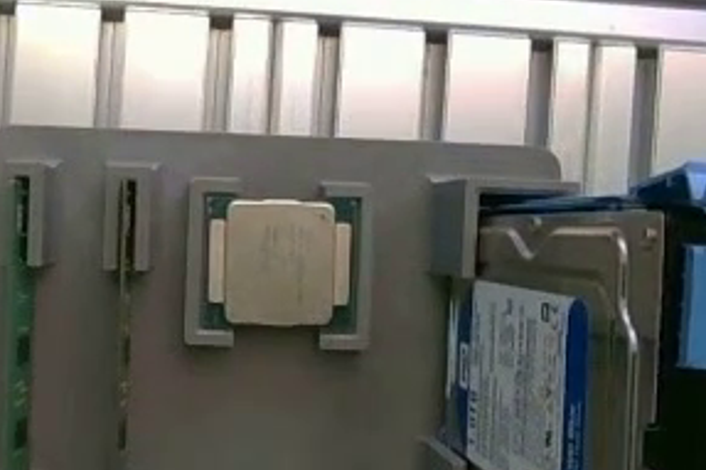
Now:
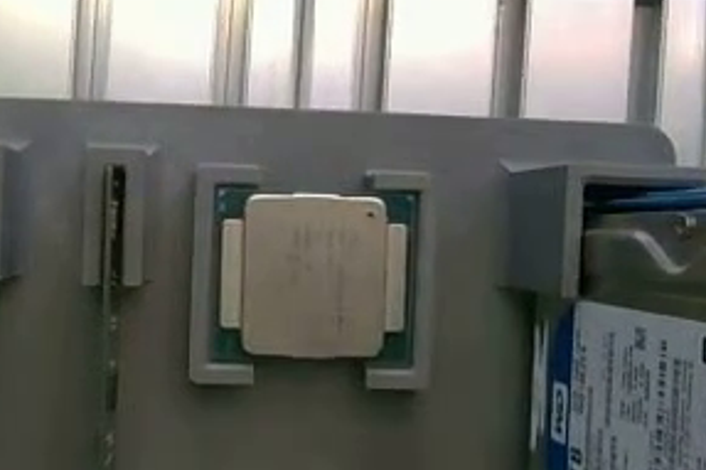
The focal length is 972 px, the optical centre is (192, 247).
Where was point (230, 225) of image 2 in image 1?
[215, 224]
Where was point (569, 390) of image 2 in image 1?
[469, 347]
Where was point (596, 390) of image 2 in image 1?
[485, 346]
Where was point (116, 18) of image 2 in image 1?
[129, 63]
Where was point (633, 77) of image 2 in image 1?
[531, 106]
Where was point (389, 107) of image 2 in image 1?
[339, 132]
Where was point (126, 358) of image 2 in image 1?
[136, 326]
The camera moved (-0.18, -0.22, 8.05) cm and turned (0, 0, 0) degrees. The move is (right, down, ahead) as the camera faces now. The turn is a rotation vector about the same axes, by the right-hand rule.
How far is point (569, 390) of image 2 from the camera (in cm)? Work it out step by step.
In image 1: (469, 347)
Lens distortion: small
With the camera's turn undone = (469, 347) rotated by (0, 0, 0) degrees = (469, 347)
Parallax in x = 469 − 569 = -100 px
Pixels from centre = 469 − 192 = 277 px
Depth = (focal length × move right − pixels from centre × move ahead) ÷ parallax = (972 × (-0.18) − 277 × 8.05) ÷ (-100) = (-174.96 − 2229.85) ÷ (-100) = -2404.81 ÷ (-100) = 24.0 cm
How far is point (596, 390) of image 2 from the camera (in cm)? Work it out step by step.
In image 1: (485, 346)
Lens distortion: small
With the camera's turn undone = (485, 346) rotated by (0, 0, 0) degrees = (485, 346)
Parallax in x = 485 − 596 = -111 px
Pixels from centre = 485 − 192 = 293 px
Depth = (focal length × move right − pixels from centre × move ahead) ÷ parallax = (972 × (-0.18) − 293 × 8.05) ÷ (-111) = (-174.96 − 2358.65) ÷ (-111) = -2533.61 ÷ (-111) = 22.8 cm
